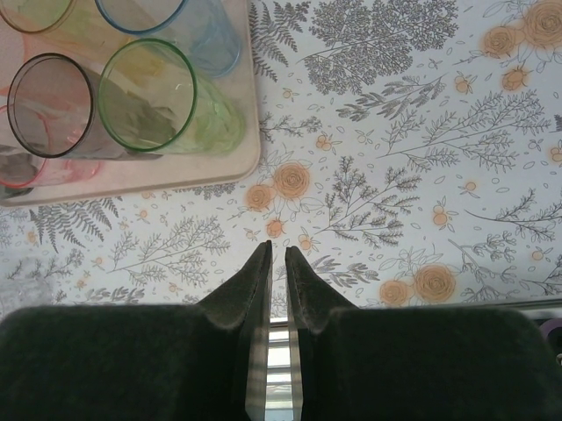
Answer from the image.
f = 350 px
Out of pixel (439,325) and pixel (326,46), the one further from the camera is pixel (326,46).
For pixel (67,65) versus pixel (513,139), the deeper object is pixel (513,139).
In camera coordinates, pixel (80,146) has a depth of 271 mm.
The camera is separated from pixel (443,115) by 340 mm.
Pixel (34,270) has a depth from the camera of 457 mm.
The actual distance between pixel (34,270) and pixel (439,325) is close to 552 mm.
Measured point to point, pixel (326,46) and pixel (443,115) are 140 mm apart.
